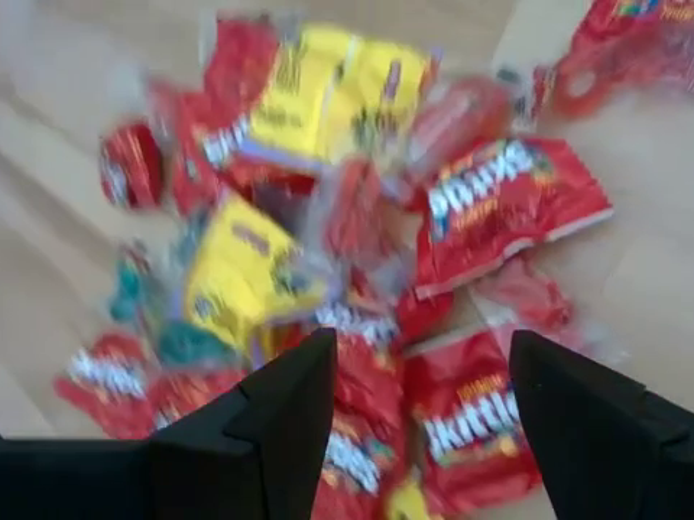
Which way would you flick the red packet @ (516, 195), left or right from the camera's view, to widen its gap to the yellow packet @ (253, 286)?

Right.

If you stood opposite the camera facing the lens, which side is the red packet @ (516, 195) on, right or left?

Left.

